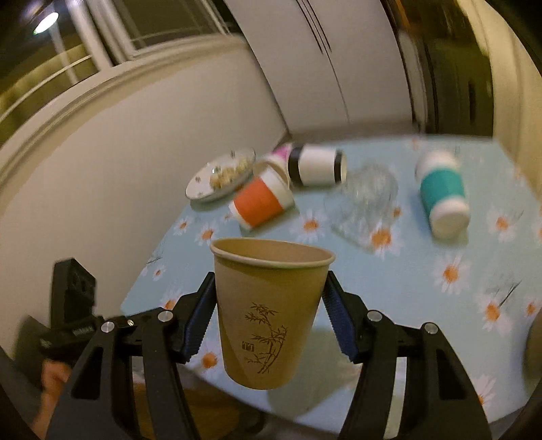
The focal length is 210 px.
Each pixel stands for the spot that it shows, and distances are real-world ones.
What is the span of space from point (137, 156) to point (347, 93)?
137.1 cm

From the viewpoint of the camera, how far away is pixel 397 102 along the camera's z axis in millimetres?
1072

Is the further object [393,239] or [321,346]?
[393,239]

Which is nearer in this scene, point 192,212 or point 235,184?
point 235,184

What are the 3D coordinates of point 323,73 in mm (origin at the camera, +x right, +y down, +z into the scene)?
(381, -1058, 1133)

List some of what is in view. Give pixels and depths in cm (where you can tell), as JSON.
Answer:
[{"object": "black-rimmed white cup", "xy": [317, 166], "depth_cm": 32.3}, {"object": "brown bamboo drawing", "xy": [269, 311], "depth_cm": 8.5}, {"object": "white-framed window", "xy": [102, 51]}, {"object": "clear cut-glass tumbler", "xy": [364, 200]}, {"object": "teal-banded white cup", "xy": [442, 195], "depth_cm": 17.4}]

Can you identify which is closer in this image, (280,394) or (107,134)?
(280,394)

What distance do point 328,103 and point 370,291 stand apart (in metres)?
1.511

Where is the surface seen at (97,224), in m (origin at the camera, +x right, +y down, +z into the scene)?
(-0.554, -0.002, 0.502)

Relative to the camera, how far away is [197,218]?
0.461m

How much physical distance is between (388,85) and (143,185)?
1.549 m

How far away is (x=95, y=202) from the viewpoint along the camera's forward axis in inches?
19.45

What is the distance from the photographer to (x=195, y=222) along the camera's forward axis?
17.80 inches

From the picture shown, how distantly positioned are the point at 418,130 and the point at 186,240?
60.03 inches

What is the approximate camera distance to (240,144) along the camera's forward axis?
1.137m

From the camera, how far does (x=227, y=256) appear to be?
0.283ft

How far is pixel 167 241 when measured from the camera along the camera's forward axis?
1.482 feet

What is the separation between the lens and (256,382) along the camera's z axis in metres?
0.095
